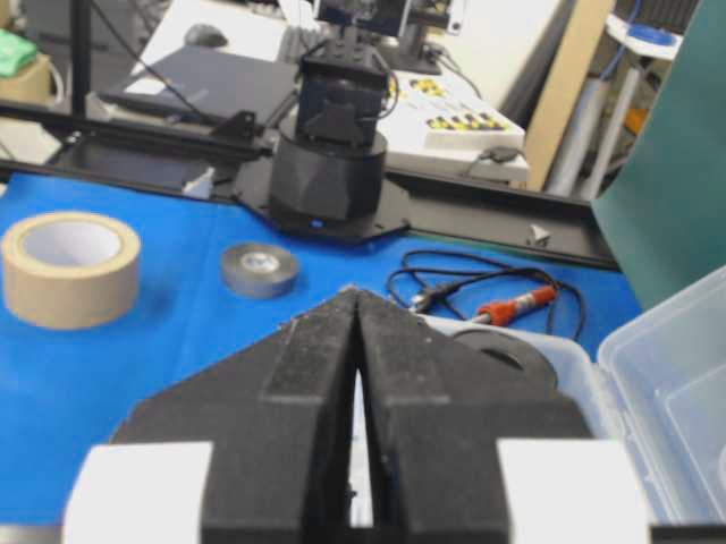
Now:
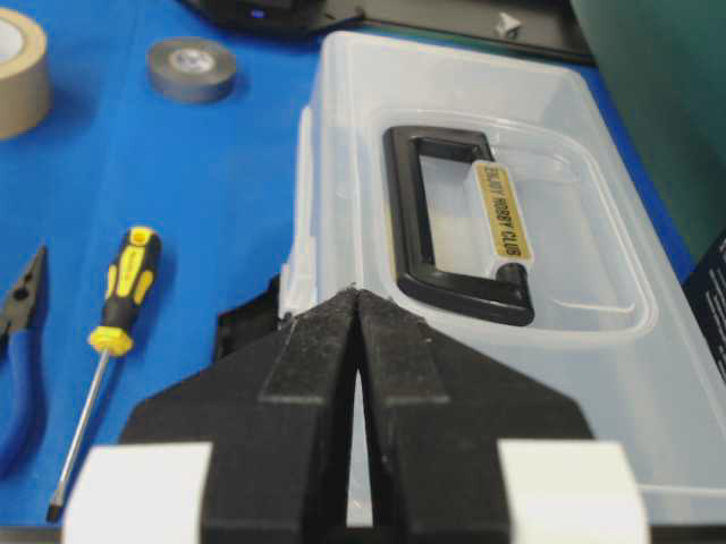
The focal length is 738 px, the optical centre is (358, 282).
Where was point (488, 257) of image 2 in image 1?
hidden
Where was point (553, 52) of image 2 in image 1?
[580, 259]
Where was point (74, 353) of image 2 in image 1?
hidden
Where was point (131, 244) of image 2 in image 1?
hidden
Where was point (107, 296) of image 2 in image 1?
hidden
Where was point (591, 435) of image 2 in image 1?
on the gripper
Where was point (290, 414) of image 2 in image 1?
on the gripper
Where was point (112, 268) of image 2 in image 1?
hidden
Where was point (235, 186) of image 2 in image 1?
hidden
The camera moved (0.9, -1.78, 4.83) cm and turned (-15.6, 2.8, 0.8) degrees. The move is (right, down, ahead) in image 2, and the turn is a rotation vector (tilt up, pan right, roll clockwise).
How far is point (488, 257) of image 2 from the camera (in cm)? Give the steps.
Same point in image 1: hidden, so can't triangulate
Estimated depth: about 34.7 cm
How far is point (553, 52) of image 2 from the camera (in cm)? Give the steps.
Same point in image 1: (580, 259)
Lens distortion: small
Without the rotation = (580, 259) rotated by (15.6, -2.8, -0.8) degrees = (549, 50)
Disparity in x = 549 - 553 = -4 px, too small to triangulate
Estimated depth: about 74.2 cm
